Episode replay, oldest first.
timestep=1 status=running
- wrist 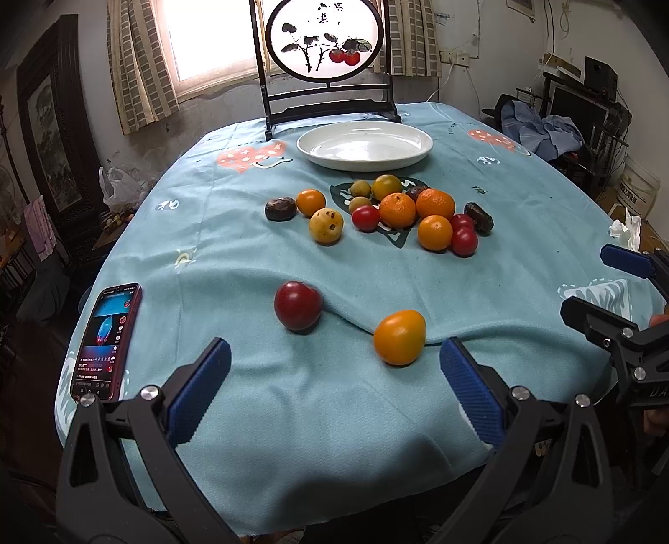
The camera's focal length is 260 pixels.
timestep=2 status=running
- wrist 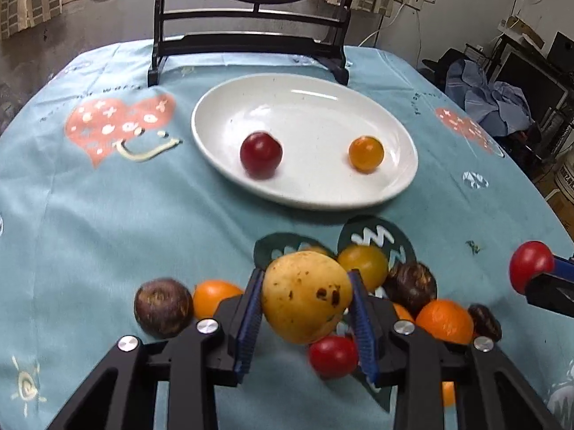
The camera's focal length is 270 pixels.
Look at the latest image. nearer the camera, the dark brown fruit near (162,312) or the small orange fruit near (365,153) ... the dark brown fruit
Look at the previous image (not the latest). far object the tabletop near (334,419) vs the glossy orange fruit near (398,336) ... the glossy orange fruit
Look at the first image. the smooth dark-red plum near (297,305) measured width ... 39 millimeters
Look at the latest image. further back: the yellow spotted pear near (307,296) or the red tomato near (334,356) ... the red tomato
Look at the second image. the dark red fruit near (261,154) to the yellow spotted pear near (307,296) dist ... 159 millimeters
